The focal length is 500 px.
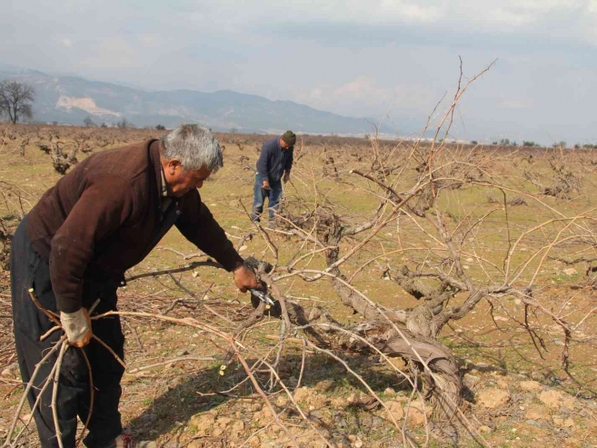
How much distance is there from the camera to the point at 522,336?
13.9ft

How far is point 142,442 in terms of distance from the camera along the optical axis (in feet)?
8.53

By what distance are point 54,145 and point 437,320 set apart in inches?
594

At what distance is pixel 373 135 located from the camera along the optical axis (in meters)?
4.91

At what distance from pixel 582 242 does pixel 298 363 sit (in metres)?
3.79

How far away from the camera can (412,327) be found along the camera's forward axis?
3.02m

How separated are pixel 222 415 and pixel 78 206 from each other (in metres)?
1.49

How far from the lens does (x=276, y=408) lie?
285cm

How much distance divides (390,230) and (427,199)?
1.62 metres

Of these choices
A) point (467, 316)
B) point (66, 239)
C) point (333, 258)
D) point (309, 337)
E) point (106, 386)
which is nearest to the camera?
point (66, 239)

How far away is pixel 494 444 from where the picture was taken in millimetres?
2620

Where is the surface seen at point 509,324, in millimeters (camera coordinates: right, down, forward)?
(1912, 915, 4523)

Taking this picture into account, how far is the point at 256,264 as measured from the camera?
277 centimetres

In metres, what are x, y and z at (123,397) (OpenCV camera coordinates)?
(-1.07, 1.06, 3.05)

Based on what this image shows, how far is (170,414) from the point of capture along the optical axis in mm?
2864

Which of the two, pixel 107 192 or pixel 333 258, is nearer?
pixel 107 192

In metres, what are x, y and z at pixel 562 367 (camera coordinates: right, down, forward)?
(1.86, 1.01, 3.50)

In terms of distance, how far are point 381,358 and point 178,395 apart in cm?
126

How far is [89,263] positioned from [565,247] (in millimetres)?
6466

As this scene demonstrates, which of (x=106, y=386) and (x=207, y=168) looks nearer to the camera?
(x=207, y=168)

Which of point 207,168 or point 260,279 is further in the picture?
point 260,279

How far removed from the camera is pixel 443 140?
2794 mm

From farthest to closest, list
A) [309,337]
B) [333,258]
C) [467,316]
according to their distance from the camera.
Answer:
[467,316], [333,258], [309,337]
